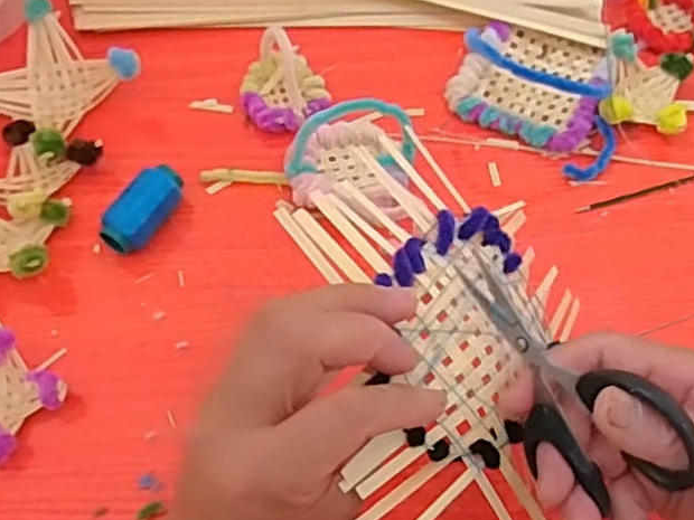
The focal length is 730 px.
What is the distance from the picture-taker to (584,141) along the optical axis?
0.462 metres

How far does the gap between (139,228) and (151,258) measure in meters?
0.022

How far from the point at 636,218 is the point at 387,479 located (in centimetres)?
25.6

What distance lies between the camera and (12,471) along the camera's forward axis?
1.213 feet

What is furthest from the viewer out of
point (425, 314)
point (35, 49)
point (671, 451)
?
point (35, 49)

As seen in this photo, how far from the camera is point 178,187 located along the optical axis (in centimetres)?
43.8

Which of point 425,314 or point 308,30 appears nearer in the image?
point 425,314

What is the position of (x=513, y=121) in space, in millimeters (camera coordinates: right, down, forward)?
(105, -84, 467)

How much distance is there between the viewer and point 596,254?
42.3 centimetres

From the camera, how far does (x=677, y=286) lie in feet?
1.356

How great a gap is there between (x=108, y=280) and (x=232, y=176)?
0.311ft

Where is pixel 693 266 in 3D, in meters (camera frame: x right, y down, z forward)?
(0.206, 0.005, 0.419)

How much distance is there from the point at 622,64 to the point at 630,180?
0.081m

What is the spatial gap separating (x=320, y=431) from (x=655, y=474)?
118 millimetres

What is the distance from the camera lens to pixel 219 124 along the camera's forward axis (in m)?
0.487

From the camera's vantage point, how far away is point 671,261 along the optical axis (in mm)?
421

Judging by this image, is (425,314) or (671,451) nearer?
(671,451)

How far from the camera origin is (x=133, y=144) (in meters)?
0.482

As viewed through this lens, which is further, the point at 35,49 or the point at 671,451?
the point at 35,49

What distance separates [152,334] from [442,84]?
0.795ft

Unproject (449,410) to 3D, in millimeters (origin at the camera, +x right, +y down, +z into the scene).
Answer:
(41, 60, 278)

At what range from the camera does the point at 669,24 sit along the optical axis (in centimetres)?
52.0

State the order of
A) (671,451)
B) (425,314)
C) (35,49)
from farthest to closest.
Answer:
(35,49), (425,314), (671,451)
